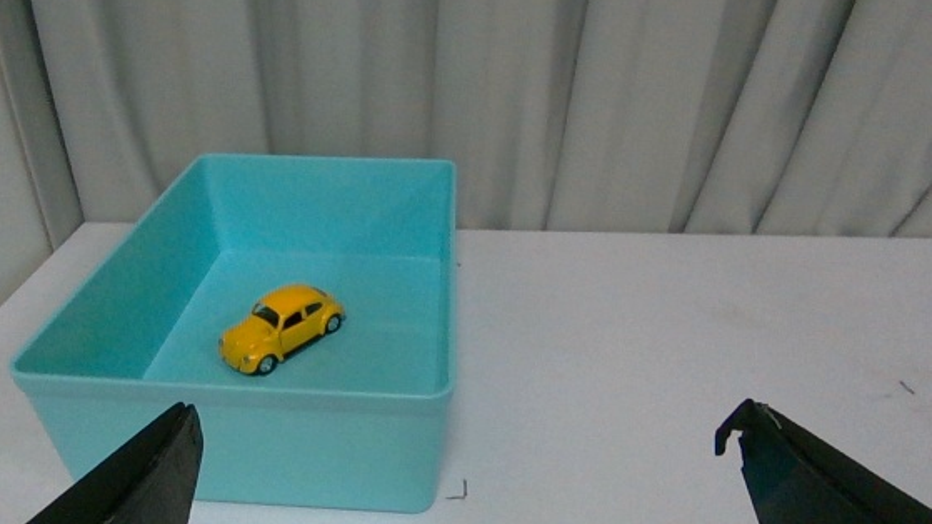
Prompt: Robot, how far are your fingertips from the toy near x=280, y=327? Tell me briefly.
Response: About 396 millimeters.

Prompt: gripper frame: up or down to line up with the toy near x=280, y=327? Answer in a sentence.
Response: It's down in the gripper's frame.

